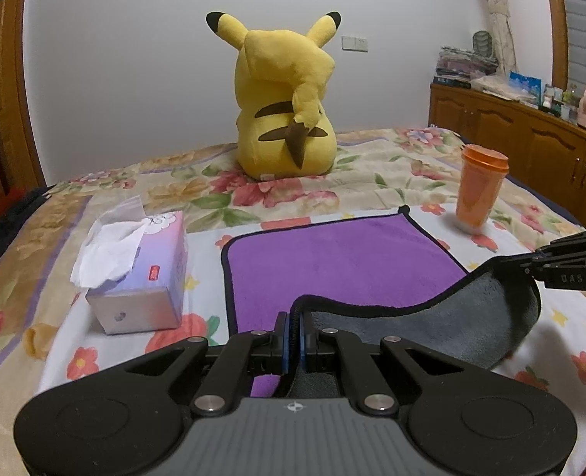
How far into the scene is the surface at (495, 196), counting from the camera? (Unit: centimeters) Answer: 36.7 cm.
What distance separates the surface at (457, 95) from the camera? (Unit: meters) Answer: 1.417 m.
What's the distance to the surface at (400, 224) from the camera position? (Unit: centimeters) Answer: 42.3 cm.
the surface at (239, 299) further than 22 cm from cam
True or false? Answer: True.
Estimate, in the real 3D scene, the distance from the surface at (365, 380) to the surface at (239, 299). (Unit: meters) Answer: 0.242 m.
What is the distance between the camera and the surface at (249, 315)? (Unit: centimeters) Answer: 27.5 cm.
